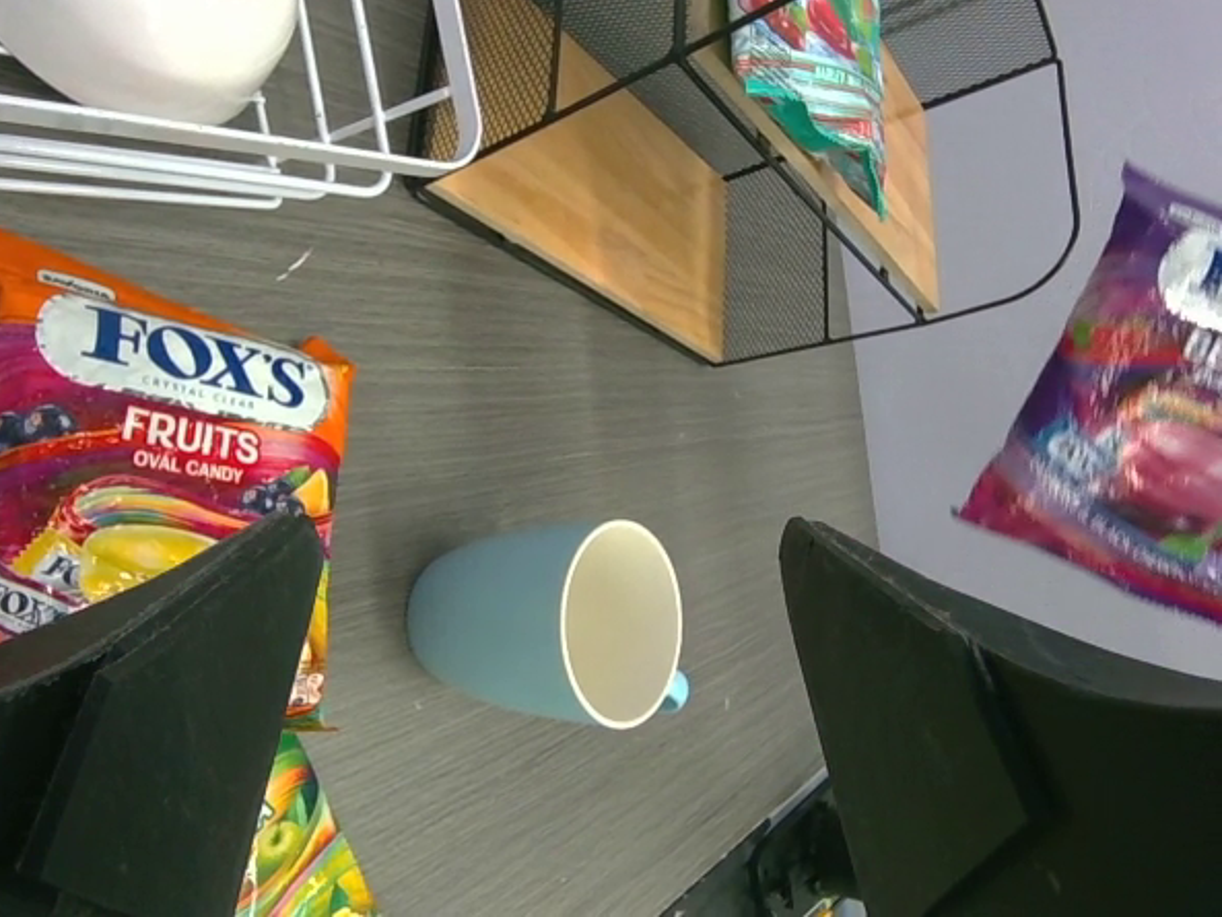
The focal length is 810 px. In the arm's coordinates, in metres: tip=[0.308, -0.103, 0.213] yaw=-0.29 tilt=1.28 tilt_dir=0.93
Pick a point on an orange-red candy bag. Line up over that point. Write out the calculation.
Orange-red candy bag: pixel (139, 431)
Where the gripper would land: (111, 568)
Offset right in the picture ≈ -0.011 m (as if seen from straight overhead; perspective puts the point's pixel right of the landing spot)
Offset up in the picture ≈ 0.041 m
Picture right, in the arm's axes = (cos(yaw), sin(yaw)) = (cos(-0.29), sin(-0.29)) = (0.958, -0.286)
Picture up, in the arm's axes = (-sin(yaw), cos(yaw)) = (0.286, 0.958)
Move = offset right × picture right + offset up × picture up = -0.011 × (0.958, -0.286) + 0.041 × (0.286, 0.958) = (0.001, 0.042) m
Goal = tip + move = (0.308, -0.103) + (0.001, 0.042) = (0.309, -0.061) m
Length of the move = √(0.001² + 0.042²) = 0.042 m
Lined up before moving (within 0.02 m)? 0.042 ≥ 0.02, so no
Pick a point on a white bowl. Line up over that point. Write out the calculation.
White bowl: pixel (161, 21)
Where the gripper would land: (111, 568)
Offset right in the picture ≈ -0.034 m (as if seen from straight overhead; perspective puts the point's pixel right of the landing spot)
Offset up in the picture ≈ 0.158 m
Picture right, in the arm's axes = (cos(yaw), sin(yaw)) = (cos(-0.29), sin(-0.29)) = (0.958, -0.286)
Picture up, in the arm's axes = (-sin(yaw), cos(yaw)) = (0.286, 0.958)
Move = offset right × picture right + offset up × picture up = -0.034 × (0.958, -0.286) + 0.158 × (0.286, 0.958) = (0.013, 0.161) m
Goal = tip + move = (0.308, -0.103) + (0.013, 0.161) = (0.321, 0.058) m
Length of the move = √(0.013² + 0.161²) = 0.162 m
Lined up before moving (within 0.02 m)? 0.162 ≥ 0.02, so no
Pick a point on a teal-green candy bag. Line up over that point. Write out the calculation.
Teal-green candy bag: pixel (806, 60)
Where the gripper would land: (111, 568)
Offset right in the picture ≈ 0.151 m
Offset up in the picture ≈ 0.191 m
Picture right, in the arm's axes = (cos(yaw), sin(yaw)) = (cos(-0.29), sin(-0.29)) = (0.958, -0.286)
Picture up, in the arm's axes = (-sin(yaw), cos(yaw)) = (0.286, 0.958)
Move = offset right × picture right + offset up × picture up = 0.151 × (0.958, -0.286) + 0.191 × (0.286, 0.958) = (0.199, 0.140) m
Goal = tip + move = (0.308, -0.103) + (0.199, 0.140) = (0.507, 0.037) m
Length of the move = √(0.199² + 0.140²) = 0.243 m
Lined up before moving (within 0.02 m)? 0.243 ≥ 0.02, so no
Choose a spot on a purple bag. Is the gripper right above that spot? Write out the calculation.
Purple bag: pixel (1105, 474)
Where the gripper would land: (111, 568)
Offset right in the picture ≈ 0.287 m
Offset up in the picture ≈ 0.042 m
Picture right, in the arm's axes = (cos(yaw), sin(yaw)) = (cos(-0.29), sin(-0.29)) = (0.958, -0.286)
Picture up, in the arm's axes = (-sin(yaw), cos(yaw)) = (0.286, 0.958)
Move = offset right × picture right + offset up × picture up = 0.287 × (0.958, -0.286) + 0.042 × (0.286, 0.958) = (0.287, -0.042) m
Goal = tip + move = (0.308, -0.103) + (0.287, -0.042) = (0.595, -0.145) m
Length of the move = √(0.287² + (-0.042)²) = 0.290 m
Lined up (within 0.02 m)? 0.290 ≥ 0.02, so no
